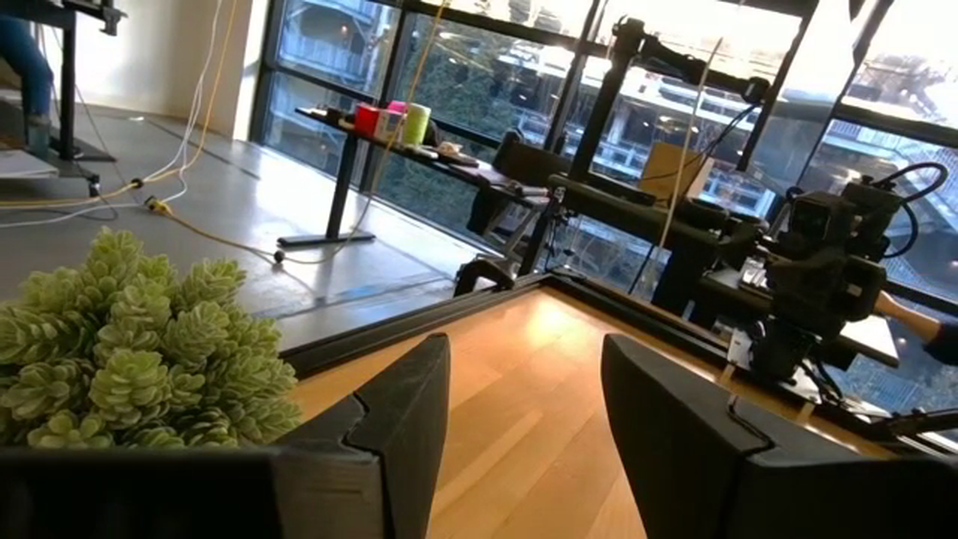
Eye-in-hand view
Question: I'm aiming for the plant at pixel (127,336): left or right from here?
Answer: left

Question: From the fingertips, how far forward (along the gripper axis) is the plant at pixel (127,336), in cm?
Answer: 6.0 centimetres

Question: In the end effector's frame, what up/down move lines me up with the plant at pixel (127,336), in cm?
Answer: down: 2.6 centimetres

